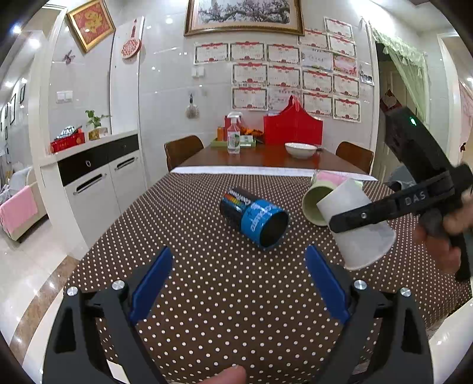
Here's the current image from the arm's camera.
The blue-and-black can at (260, 220) width?
Options: 0.4 in | 1.3 in | 0.7 in | 2.4 in
2.4 in
The length of the blue-and-black can at (260, 220) is what?
Options: 9.5 in | 4.7 in | 6.7 in
4.7 in
the blue-and-black can at (260, 220) or the cup at (319, 187) nearer to camera
Options: the cup | the blue-and-black can
the blue-and-black can
